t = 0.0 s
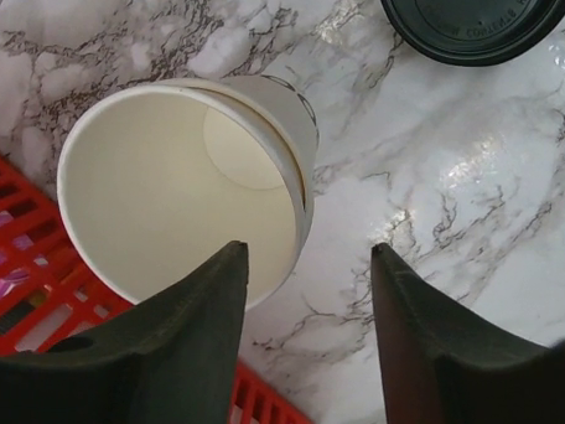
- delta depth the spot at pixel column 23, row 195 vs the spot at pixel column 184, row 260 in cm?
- ~10.2 cm
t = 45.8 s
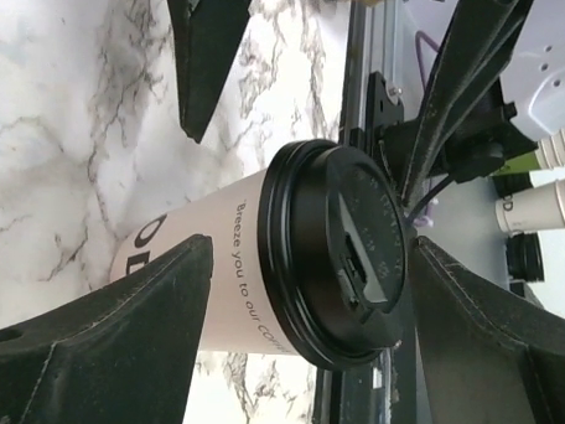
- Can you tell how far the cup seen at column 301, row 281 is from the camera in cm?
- ~16.3 cm
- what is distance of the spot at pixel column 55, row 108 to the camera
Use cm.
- ~22.8 cm
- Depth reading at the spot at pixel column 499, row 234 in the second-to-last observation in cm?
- ~28.3 cm
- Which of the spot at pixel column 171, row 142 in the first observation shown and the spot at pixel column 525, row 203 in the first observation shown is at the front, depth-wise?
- the spot at pixel column 171, row 142 in the first observation shown
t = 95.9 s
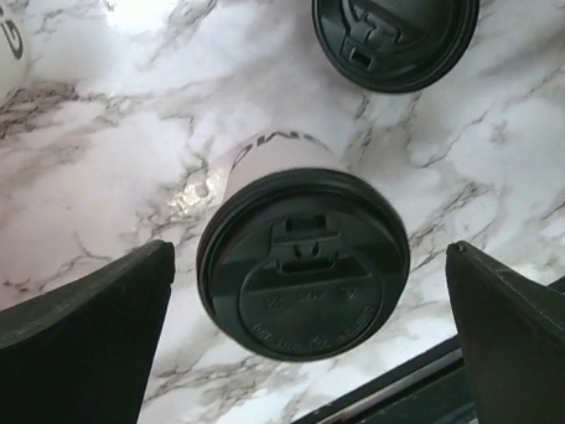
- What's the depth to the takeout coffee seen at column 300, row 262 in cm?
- ~19.0 cm
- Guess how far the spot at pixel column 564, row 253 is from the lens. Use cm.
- ~35.3 cm
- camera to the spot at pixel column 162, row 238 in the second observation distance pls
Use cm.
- ~21.1 cm
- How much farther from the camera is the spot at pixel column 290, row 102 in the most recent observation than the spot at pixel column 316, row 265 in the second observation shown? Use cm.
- 12.2 cm
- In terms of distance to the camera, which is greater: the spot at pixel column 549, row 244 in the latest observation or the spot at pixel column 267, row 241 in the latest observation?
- the spot at pixel column 549, row 244 in the latest observation
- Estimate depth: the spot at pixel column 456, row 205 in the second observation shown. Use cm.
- ~66.3 cm
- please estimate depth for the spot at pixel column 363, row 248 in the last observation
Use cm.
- ~19.0 cm
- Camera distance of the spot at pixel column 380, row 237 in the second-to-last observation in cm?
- ~19.4 cm
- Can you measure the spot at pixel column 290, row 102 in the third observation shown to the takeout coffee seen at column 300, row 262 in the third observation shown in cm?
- ~12.5 cm
